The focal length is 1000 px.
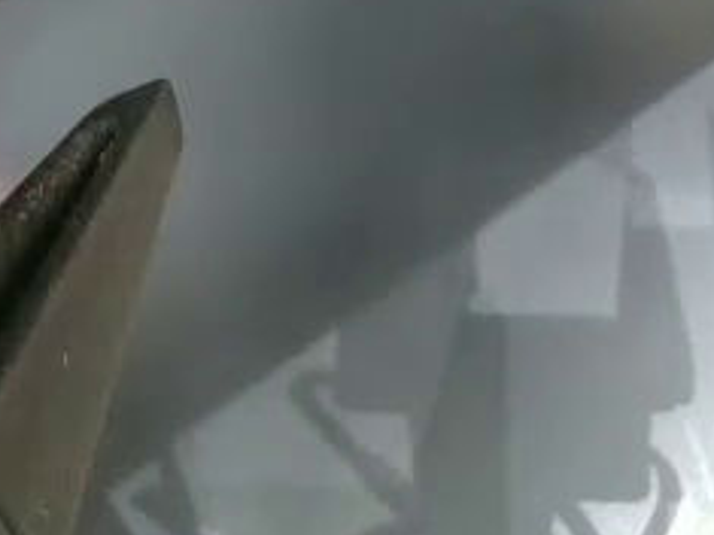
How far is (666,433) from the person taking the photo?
0.868ft

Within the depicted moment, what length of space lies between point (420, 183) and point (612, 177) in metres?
0.057

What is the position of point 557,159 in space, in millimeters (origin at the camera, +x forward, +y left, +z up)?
(290, -60, 32)

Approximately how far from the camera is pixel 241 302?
29.9 cm

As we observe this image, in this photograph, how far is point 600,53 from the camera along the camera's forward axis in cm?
29.5

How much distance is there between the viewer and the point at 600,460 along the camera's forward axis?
0.267 meters

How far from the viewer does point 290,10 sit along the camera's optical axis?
0.321 metres

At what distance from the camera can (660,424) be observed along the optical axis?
266mm

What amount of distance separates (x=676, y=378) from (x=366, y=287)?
0.091 metres

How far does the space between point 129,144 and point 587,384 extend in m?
0.187

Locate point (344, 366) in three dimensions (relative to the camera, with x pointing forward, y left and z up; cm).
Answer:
(28.7, 0.2, -2.7)

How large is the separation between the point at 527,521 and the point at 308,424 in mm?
65

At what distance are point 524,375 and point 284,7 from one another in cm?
14.1

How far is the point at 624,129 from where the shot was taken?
0.288 meters

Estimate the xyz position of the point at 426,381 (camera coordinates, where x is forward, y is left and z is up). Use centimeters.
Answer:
(28.2, -2.0, -3.1)

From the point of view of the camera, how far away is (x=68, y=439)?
100mm

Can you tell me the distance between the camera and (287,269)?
0.980 feet

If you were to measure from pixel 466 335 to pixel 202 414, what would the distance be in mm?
77
